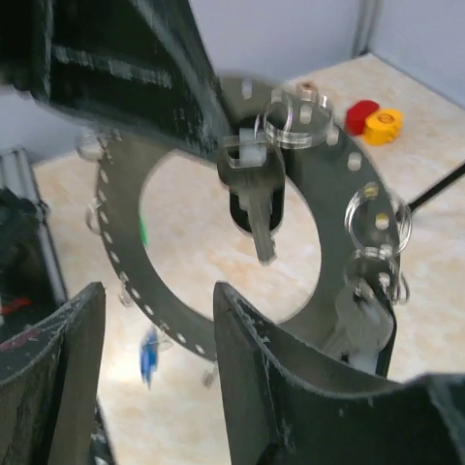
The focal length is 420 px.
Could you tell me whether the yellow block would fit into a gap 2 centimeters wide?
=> no
